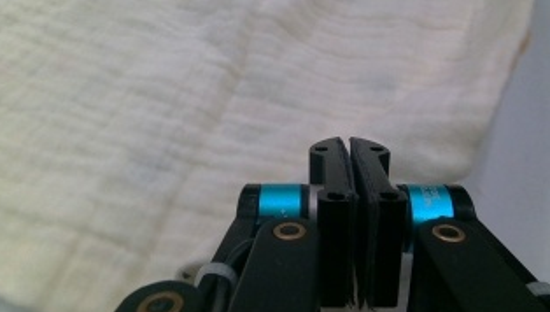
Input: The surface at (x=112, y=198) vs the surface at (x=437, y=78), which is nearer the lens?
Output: Should be the surface at (x=112, y=198).
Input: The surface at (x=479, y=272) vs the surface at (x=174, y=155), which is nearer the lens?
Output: Should be the surface at (x=479, y=272).
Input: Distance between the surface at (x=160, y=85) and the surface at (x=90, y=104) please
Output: Somewhere around 27mm.
